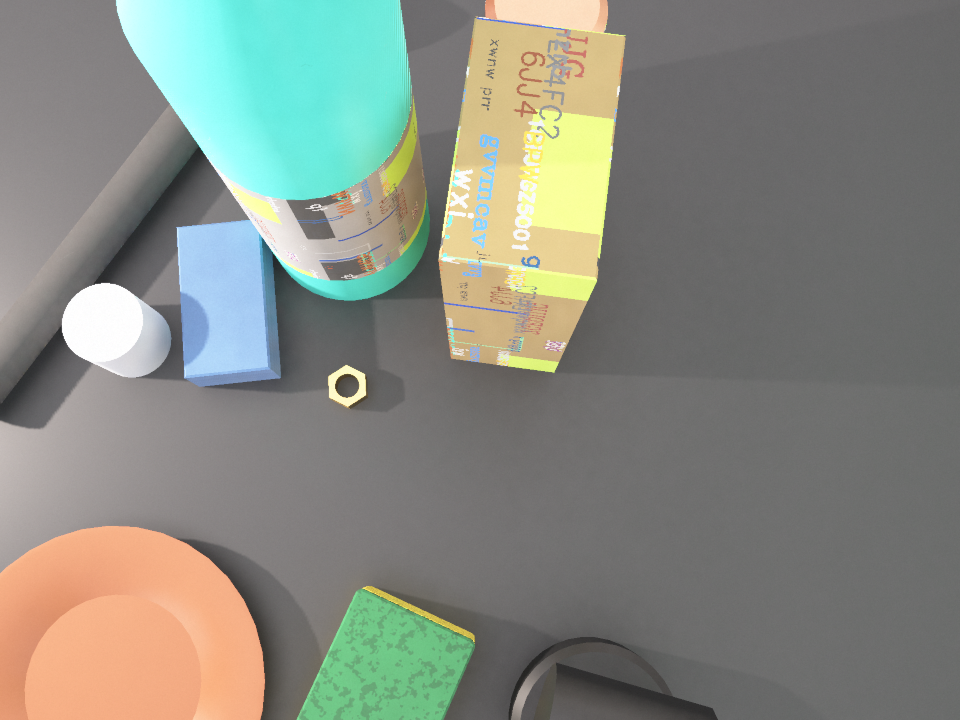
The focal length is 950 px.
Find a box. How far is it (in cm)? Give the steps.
Pixel: (528, 190)
Endpoints: (449, 186), (605, 206)
Size in pixels = √((605 − 449)² + (206 − 186)²) = 157 px
True size ≈ 5.6 cm
Distance = focal length × true size ÷ size in pixels = 950 × 5.6 ÷ 157 = 33.9 cm
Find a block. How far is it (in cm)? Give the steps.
Pixel: (227, 304)
Endpoints: (221, 223), (233, 382)
Size in pixels = √((233 − 221)² + (382 − 223)²) = 159 px
True size ≈ 8.3 cm
Distance = focal length × true size ÷ size in pixels = 950 × 8.3 ÷ 159 = 49.6 cm
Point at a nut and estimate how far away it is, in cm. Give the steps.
Pixel: (341, 376)
Endpoints: (347, 366), (349, 408)
Size in pixels = √((349 − 347)² + (408 − 366)²) = 42 px
True size ≈ 2.2 cm
Distance = focal length × true size ÷ size in pixels = 950 × 2.2 ÷ 42 = 49.8 cm
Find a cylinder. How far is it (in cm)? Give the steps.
Pixel: (116, 330)
Endpoints: (68, 305), (167, 354)
Size in pixels = √((167 − 68)² + (354 − 305)²) = 110 px
True size ≈ 5.6 cm
Distance = focal length × true size ÷ size in pixels = 950 × 5.6 ÷ 110 = 48.4 cm
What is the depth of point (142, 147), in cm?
51.0
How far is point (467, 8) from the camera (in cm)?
55.3
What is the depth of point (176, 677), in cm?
47.8
